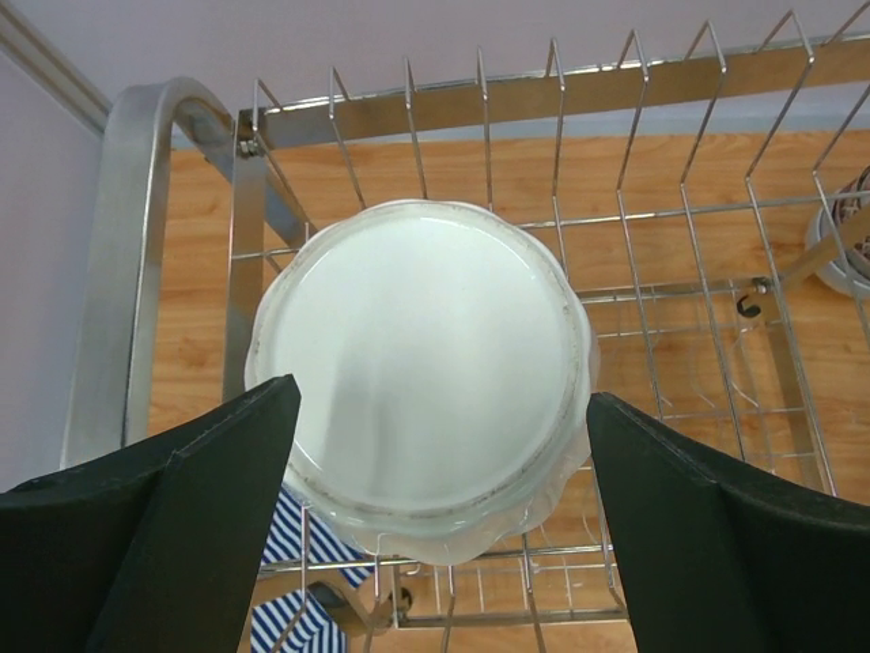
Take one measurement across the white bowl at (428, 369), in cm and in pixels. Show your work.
Physical size ≈ 12.6 cm
Edges: (353, 217), (498, 541)
Size in the image = √((498 - 353)² + (541 - 217)²) = 355 px
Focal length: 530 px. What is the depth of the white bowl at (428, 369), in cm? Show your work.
Distance from the camera = focal length · physical size / size in the image = 530 · 12.6 / 355 = 18.8 cm
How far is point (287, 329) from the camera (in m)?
0.187
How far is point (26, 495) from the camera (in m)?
0.065
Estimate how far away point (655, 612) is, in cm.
9.9
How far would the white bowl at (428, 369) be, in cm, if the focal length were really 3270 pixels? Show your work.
Distance from the camera = focal length · physical size / size in the image = 3270 · 12.6 / 355 = 116.1 cm
